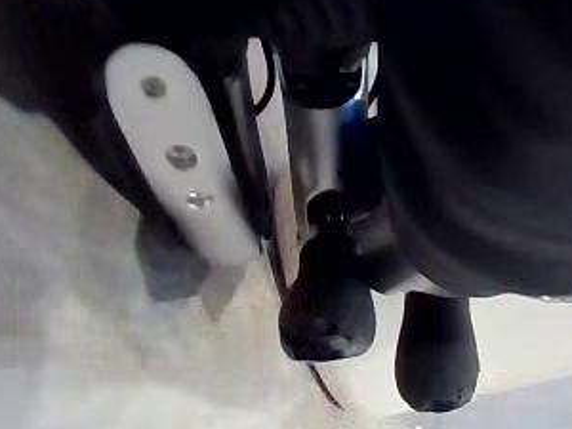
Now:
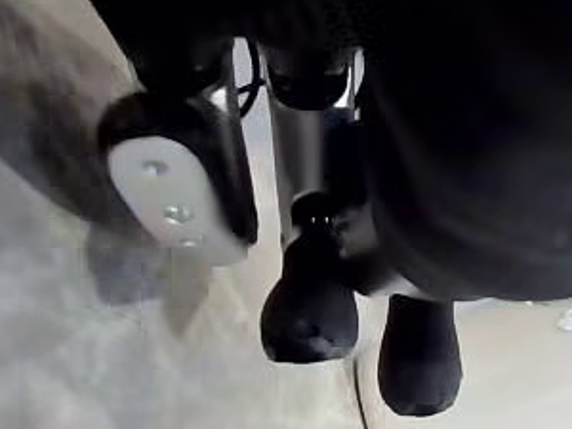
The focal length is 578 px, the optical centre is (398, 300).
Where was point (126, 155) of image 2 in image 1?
moved
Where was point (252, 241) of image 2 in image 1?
on the gripper
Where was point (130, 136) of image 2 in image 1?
moved
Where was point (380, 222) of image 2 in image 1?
on the gripper
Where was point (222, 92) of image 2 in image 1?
on the gripper
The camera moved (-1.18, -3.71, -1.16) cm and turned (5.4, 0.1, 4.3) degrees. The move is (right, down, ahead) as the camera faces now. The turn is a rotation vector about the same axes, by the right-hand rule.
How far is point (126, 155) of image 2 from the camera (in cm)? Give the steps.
Same point in image 1: it moved, so can't triangulate
Depth by eye ≈ 8.6 cm
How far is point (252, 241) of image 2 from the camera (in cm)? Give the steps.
Same point in image 1: it moves with the camera, so can't triangulate
Depth by eye ≈ 11.5 cm
